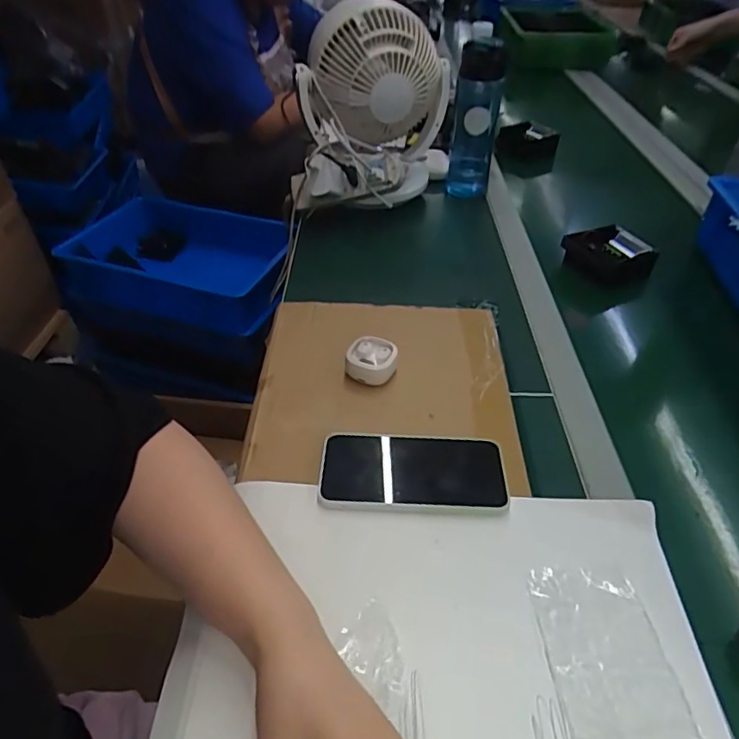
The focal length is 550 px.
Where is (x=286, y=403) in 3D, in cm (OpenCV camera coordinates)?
(-8.3, 3.4, 55.3)

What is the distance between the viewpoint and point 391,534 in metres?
0.440

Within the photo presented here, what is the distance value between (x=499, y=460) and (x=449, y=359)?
0.496 feet

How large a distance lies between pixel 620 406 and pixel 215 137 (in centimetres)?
118.4

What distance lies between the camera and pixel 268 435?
0.522 metres

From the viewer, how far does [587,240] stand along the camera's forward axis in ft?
2.555

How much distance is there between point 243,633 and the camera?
12.87 inches

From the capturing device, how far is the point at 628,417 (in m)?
1.200

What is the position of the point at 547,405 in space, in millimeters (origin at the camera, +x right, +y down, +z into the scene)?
(183, 37, 566)

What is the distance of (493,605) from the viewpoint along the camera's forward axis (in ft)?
1.311

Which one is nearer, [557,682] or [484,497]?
[557,682]

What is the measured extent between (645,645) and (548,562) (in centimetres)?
8.0

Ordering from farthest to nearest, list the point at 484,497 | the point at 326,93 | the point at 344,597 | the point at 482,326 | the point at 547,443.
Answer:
the point at 326,93, the point at 482,326, the point at 547,443, the point at 484,497, the point at 344,597

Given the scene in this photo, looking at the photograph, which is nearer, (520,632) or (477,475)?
(520,632)

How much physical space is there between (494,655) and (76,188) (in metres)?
2.019

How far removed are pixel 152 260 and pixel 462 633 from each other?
113.8 cm

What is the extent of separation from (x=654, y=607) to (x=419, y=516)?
18.3 centimetres

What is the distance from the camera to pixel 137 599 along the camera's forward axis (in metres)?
0.814

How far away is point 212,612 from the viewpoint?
1.144 ft

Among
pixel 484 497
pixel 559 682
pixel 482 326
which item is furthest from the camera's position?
pixel 482 326

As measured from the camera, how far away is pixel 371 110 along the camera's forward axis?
2.795ft

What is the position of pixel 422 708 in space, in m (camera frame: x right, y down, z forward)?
(0.034, 0.214, 0.351)

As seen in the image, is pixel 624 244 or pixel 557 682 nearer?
pixel 557 682
